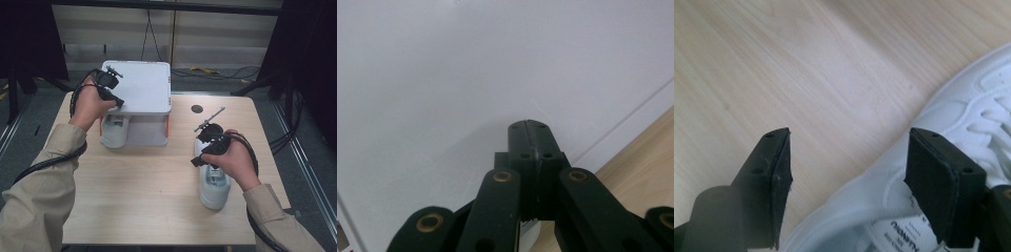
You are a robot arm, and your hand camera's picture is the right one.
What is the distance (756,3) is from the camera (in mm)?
245

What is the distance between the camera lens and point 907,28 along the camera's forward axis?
24.4 centimetres

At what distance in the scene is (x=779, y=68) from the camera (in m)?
0.237

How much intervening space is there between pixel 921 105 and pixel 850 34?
89 mm

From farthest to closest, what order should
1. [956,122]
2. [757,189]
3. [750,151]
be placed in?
[750,151]
[956,122]
[757,189]

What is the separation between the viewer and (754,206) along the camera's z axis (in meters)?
0.072

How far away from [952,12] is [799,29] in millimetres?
139

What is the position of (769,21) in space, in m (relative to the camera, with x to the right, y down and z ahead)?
(-0.068, -0.097, 0.243)

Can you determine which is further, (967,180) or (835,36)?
(835,36)

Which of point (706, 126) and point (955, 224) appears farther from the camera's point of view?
point (706, 126)

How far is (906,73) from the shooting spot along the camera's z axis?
0.238 m

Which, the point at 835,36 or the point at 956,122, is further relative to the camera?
the point at 835,36

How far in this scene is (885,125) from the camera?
0.760ft

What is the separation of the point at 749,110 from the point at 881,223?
14.7 centimetres

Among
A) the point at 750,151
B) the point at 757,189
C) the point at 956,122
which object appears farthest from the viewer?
the point at 750,151

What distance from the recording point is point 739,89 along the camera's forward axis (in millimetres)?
234

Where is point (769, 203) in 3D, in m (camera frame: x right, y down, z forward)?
(-0.021, 0.022, 0.073)

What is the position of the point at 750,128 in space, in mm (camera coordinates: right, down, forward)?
(-81, 2, 229)

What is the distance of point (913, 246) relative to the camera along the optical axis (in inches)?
6.18

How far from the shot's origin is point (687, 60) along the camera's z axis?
0.237 meters

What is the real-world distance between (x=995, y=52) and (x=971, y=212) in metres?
0.157

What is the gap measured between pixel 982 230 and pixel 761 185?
0.061 metres

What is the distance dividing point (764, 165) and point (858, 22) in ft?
0.660
